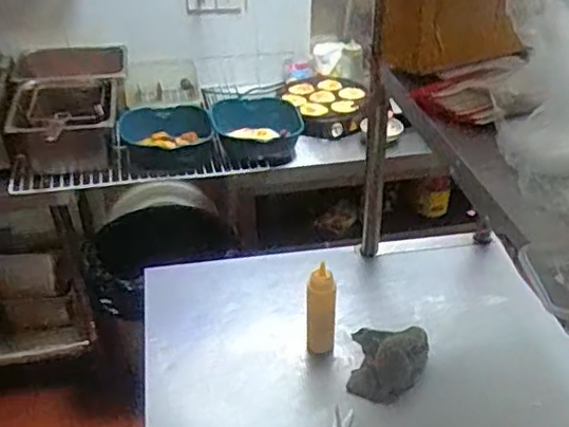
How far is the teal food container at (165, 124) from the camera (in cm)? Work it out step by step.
Edge pixels: (117, 131), (211, 125)
True size: about 26.4 cm
Size in the image = sqrt((211 - 117)^2 + (131 - 125)^2) = 94 px
Focal length: about 640 px
Distance = focal length * true size / size in the image = 640 * 26.4 / 94 = 179.7 cm
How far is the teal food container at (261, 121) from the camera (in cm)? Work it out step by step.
Edge pixels: (213, 130), (304, 130)
True size: about 26.5 cm
Size in the image = 304 - 213 = 91 px
Distance = focal length * true size / size in the image = 640 * 26.5 / 91 = 186.4 cm
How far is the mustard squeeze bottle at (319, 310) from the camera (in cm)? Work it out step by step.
Edge pixels: (321, 262), (321, 357)
True size: about 16.1 cm
Size in the image = 357 - 262 = 95 px
Distance = focal length * true size / size in the image = 640 * 16.1 / 95 = 108.5 cm
